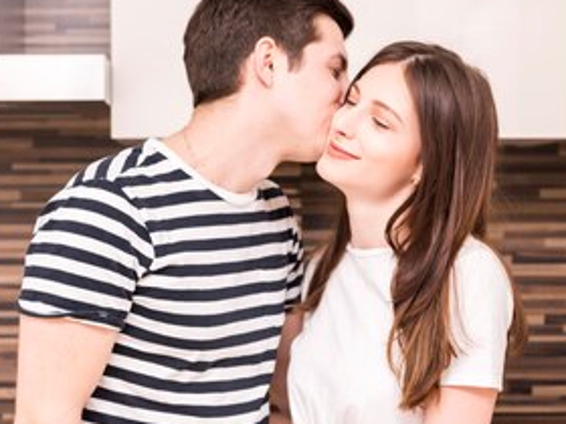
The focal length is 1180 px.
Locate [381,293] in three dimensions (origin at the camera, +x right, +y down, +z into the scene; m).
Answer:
(0.12, 0.10, 1.49)

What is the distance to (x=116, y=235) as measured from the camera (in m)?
1.35

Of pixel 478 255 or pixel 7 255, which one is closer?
pixel 478 255

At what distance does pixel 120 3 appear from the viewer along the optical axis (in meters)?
2.15

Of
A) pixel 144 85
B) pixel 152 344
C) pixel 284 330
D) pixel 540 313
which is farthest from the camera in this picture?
pixel 540 313

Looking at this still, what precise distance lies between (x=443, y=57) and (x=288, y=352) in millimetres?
488

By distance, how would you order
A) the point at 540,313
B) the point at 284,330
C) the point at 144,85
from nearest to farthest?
1. the point at 284,330
2. the point at 144,85
3. the point at 540,313

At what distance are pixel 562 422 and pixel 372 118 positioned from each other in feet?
4.38

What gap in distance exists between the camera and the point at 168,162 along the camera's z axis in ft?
4.74

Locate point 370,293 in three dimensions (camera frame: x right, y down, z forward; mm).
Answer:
(112, 105, 1508)

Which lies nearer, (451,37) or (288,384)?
(288,384)

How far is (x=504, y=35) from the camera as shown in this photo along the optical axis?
86.2 inches

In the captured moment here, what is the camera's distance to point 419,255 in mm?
1445

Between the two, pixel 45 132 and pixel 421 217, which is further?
pixel 45 132

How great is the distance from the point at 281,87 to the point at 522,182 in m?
1.20

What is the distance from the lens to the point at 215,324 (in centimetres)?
145

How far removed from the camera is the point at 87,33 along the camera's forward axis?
8.13ft

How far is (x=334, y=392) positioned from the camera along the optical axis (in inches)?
58.4

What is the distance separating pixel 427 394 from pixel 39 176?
1329 millimetres

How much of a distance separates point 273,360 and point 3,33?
1.01 metres

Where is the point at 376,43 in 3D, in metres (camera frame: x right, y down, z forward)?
(0.17, -0.30, 2.17)

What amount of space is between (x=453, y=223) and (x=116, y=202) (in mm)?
408

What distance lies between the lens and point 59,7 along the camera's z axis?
2480mm
